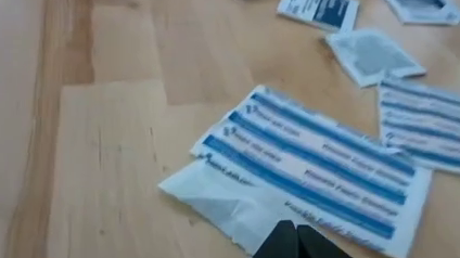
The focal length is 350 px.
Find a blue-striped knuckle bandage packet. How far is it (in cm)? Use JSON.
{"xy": [355, 186], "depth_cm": 13.9}
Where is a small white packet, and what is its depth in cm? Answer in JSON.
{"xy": [311, 4], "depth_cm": 23.2}
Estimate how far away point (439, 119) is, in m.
0.174
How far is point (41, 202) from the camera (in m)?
0.118
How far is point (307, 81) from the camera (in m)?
0.180
